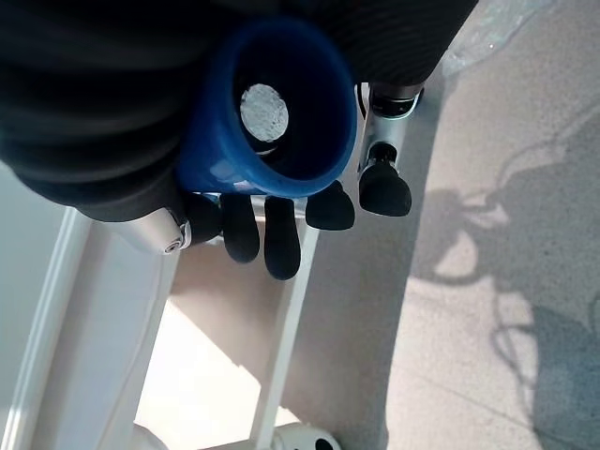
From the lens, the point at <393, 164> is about 12.8cm away.
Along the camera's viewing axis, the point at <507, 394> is 42.9cm out.
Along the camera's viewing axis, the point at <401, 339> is 55.0cm out.
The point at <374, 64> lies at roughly 8.1cm from the camera.
